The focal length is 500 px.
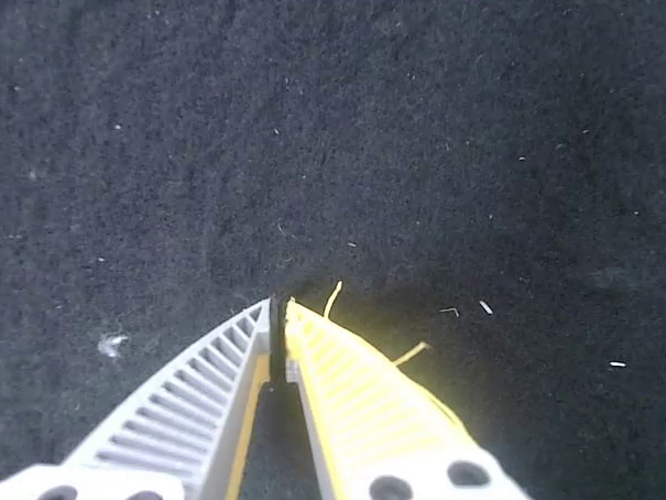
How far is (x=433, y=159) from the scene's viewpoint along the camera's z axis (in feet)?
0.454

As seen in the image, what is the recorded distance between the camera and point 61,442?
13.0cm

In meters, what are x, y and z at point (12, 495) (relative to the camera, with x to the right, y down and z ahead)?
(-0.044, 0.033, 0.068)

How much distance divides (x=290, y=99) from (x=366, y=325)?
6.4cm

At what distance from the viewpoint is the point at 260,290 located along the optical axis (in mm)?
133

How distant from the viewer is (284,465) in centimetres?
13.2

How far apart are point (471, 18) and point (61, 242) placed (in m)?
0.126

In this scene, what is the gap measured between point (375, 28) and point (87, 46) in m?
0.077

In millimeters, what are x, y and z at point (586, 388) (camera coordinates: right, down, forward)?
(68, 37, 136)

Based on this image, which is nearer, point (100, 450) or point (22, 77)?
point (100, 450)

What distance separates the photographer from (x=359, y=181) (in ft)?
0.445

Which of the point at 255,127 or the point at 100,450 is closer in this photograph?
the point at 100,450

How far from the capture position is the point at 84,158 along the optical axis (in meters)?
0.130

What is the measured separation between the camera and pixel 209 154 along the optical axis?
5.19 inches

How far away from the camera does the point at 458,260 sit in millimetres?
137

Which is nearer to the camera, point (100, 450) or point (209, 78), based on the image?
point (100, 450)

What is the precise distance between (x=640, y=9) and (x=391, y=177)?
0.283 feet

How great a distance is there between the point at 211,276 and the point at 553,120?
0.103 m

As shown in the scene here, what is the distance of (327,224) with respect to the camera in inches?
5.23

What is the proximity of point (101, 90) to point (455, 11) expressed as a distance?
97mm

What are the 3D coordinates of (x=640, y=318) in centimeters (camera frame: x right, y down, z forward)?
(8.3, 1.9, 13.8)
